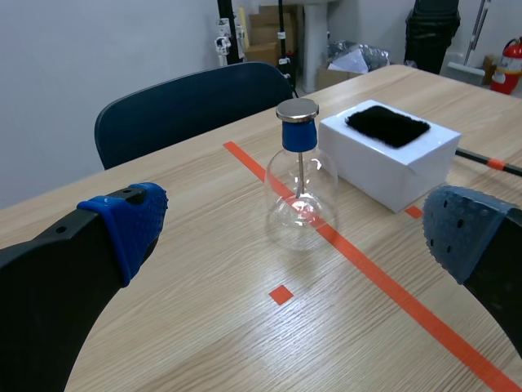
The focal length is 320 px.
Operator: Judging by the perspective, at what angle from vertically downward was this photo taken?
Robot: 50 degrees
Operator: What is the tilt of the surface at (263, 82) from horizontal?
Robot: 58 degrees
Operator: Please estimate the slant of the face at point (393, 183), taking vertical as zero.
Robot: 1 degree
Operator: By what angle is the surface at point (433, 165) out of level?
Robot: 89 degrees
